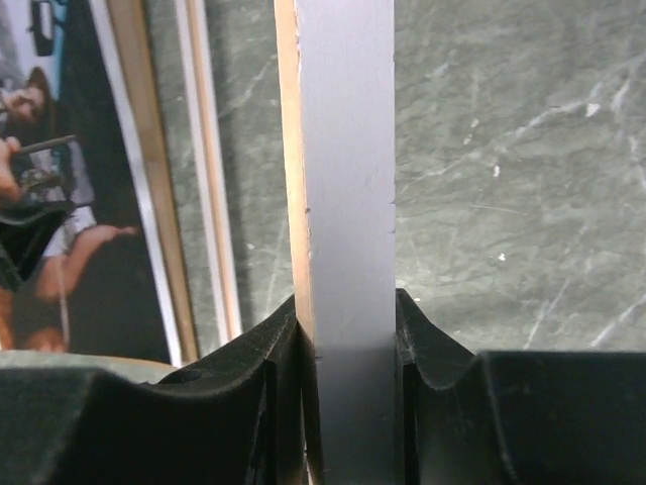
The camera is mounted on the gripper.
The offset in depth of the spot at x=59, y=297 relative to the spot at x=422, y=139 is 20.8 cm.
Looking through the camera, the spot at x=24, y=39 is about 44.6 cm away.
Looking at the spot at x=100, y=192 and the spot at x=40, y=346, what sits nearer the lens is the spot at x=100, y=192.
Along the camera's viewing axis, the spot at x=9, y=131 is 49.0 cm out.
The spot at x=86, y=283 has a depth from the camera of 51.4 cm.
